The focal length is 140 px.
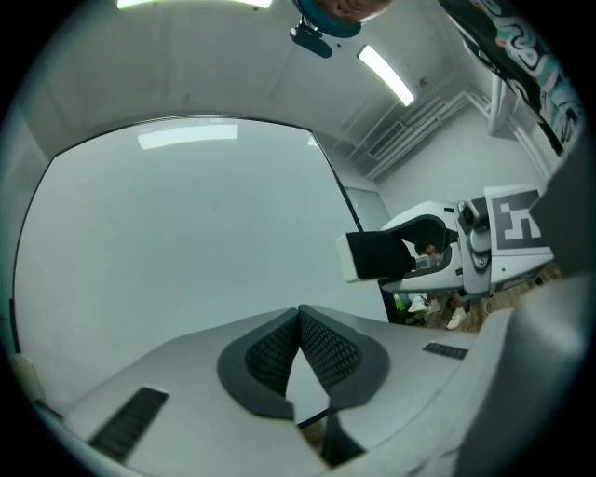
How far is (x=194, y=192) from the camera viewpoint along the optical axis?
0.813 feet

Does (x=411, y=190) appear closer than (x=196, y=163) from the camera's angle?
No

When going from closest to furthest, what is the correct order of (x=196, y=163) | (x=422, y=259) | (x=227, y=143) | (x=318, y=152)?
(x=196, y=163)
(x=227, y=143)
(x=318, y=152)
(x=422, y=259)

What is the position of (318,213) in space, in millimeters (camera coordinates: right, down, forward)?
(53, -61, 356)

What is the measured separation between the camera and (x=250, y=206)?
288 millimetres

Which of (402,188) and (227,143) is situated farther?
(402,188)

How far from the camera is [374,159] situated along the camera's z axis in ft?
9.78

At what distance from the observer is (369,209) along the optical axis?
2.60 m

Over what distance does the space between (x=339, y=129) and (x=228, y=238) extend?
10.359 ft

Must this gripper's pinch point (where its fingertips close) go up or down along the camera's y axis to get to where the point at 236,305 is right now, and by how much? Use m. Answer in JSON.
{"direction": "down", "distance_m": 0.061}

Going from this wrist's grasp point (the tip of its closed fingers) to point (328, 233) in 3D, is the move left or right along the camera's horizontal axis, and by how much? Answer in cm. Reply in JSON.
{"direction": "right", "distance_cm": 6.6}

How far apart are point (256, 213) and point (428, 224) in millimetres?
299

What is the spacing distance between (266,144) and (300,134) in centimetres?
18.5

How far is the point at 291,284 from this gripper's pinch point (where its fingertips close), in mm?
159

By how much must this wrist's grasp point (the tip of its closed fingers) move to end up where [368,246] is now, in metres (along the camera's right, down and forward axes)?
(0.068, -0.044, 0.033)

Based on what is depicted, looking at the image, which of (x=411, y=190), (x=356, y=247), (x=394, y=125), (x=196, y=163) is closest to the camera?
(x=356, y=247)

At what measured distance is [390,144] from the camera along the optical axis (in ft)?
7.73

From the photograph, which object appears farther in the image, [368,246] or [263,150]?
[263,150]

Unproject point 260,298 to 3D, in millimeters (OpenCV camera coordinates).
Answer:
(-67, 108, 232)

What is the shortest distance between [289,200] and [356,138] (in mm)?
3403

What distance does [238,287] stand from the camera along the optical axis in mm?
225

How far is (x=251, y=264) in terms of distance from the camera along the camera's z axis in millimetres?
248

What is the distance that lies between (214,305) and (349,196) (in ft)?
8.61

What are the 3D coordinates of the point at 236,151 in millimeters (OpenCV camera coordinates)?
(-169, -234, 328)

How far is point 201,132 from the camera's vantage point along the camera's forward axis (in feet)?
1.01

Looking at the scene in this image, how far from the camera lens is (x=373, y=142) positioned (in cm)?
259.7

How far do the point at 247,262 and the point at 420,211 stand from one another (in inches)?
11.07
